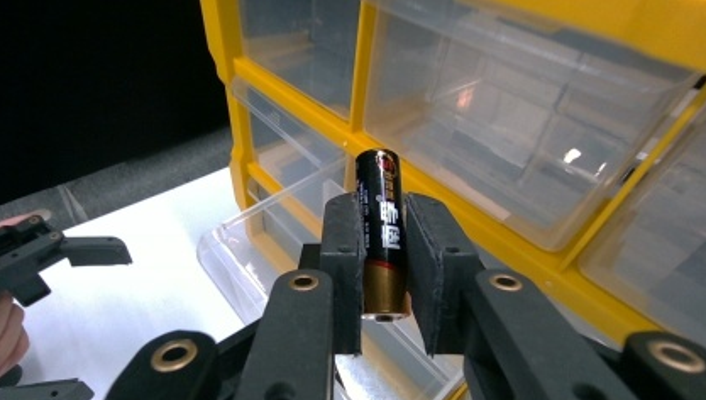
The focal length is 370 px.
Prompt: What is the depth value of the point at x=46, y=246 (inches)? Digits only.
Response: 10

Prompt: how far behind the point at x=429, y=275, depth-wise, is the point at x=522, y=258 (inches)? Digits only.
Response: 3

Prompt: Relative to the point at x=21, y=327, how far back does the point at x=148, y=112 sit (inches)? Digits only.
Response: 38

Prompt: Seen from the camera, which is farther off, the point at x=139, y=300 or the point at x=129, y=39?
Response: point at x=129, y=39

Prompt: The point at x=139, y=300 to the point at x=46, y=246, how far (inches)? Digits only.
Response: 5

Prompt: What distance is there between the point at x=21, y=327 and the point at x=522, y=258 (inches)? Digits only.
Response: 13

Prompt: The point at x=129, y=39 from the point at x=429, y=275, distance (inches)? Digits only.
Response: 50

